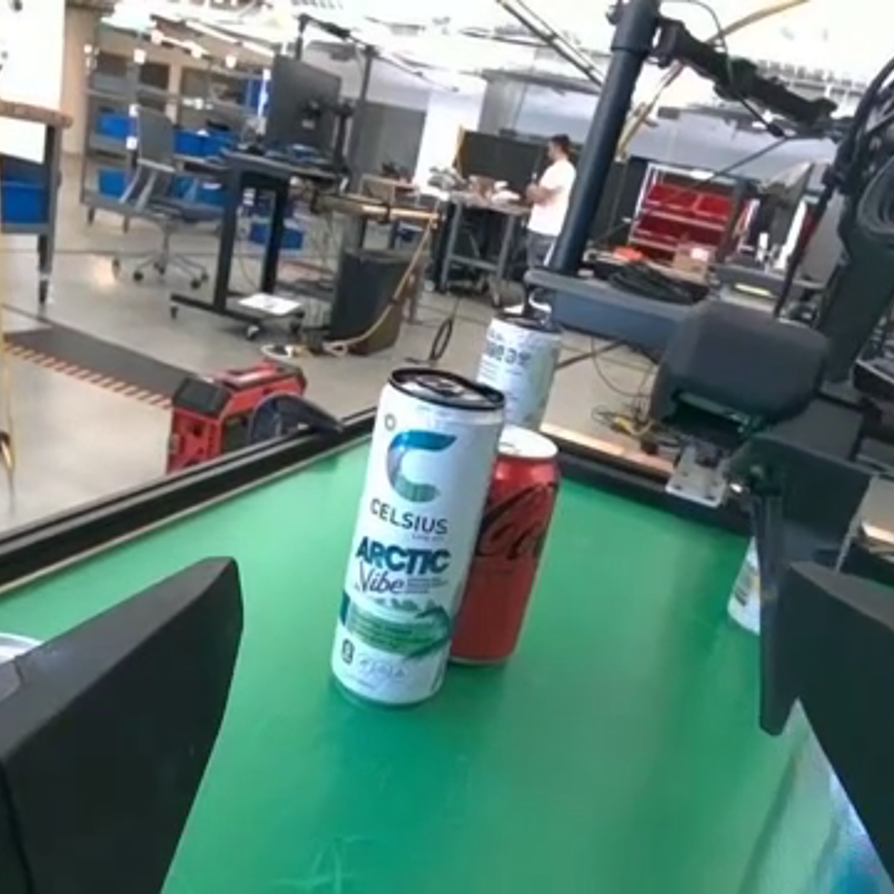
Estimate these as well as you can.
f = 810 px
Does going left move the gripper away from the white can at (440, 410)?
a) No b) Yes
a

Is the red can at (522, 487) at a distance of more than 6 inches from the gripper's fingertips, in a straight line?
a) No b) Yes
b

